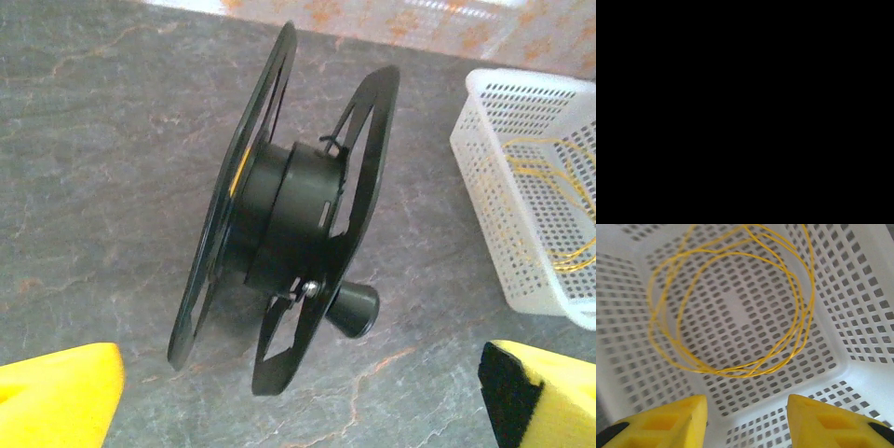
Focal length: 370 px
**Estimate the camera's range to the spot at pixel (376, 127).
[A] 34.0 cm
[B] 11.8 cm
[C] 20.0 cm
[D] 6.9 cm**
C

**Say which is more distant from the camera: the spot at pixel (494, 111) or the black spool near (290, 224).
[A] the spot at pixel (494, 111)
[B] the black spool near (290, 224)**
A

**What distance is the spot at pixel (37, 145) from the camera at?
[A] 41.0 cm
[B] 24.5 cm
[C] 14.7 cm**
A

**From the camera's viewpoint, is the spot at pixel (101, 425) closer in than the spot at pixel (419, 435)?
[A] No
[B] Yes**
B

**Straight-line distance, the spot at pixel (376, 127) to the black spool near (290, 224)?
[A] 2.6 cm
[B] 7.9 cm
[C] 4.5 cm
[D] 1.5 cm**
B

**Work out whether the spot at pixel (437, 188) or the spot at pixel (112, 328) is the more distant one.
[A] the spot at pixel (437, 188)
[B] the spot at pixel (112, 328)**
A

